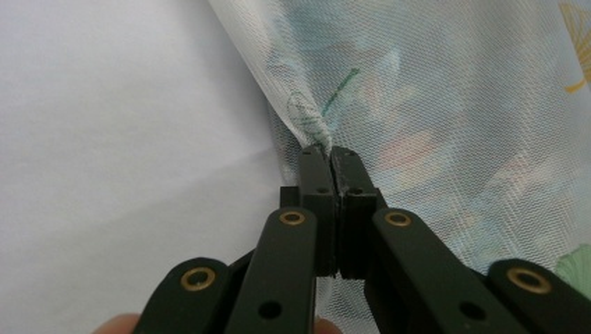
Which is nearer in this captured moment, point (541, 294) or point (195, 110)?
point (541, 294)

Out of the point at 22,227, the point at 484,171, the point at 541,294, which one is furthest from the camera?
the point at 484,171

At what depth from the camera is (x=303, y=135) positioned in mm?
109

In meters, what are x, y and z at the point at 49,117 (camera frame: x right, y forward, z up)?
(-0.092, 0.113, 0.018)

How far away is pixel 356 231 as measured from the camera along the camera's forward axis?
0.080 meters

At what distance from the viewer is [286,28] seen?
0.124 m

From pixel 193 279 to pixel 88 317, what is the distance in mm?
59

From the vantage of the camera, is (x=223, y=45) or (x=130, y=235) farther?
(x=223, y=45)

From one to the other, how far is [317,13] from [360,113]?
4.9 cm

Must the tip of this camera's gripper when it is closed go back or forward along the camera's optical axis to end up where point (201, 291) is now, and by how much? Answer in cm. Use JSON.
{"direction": "back", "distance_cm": 5.8}

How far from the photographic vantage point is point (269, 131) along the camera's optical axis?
123 millimetres

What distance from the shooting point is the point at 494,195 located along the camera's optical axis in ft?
0.435

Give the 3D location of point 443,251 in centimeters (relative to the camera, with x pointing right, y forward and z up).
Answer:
(3.0, 6.1, -1.7)

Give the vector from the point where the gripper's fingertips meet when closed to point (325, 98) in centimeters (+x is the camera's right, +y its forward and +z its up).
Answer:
(0.2, 1.1, 3.5)

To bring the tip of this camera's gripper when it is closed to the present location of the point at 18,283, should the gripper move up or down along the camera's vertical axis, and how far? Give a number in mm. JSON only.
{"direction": "down", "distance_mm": 29}

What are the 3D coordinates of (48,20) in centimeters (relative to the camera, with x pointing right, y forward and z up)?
(-10.5, 12.8, 6.3)

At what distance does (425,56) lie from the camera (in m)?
0.150

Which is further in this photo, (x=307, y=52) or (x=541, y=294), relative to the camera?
(x=307, y=52)

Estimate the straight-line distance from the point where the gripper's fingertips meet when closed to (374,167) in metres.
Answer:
0.023

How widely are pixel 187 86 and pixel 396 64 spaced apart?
0.313 feet

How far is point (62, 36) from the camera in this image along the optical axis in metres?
0.126

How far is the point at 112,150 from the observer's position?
0.113m

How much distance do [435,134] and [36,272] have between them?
6.20 inches

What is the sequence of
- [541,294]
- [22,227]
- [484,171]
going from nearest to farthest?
[541,294]
[22,227]
[484,171]

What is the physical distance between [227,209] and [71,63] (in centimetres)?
8.9

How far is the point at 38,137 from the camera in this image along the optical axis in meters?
0.109

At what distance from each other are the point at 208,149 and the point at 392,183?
0.074 m
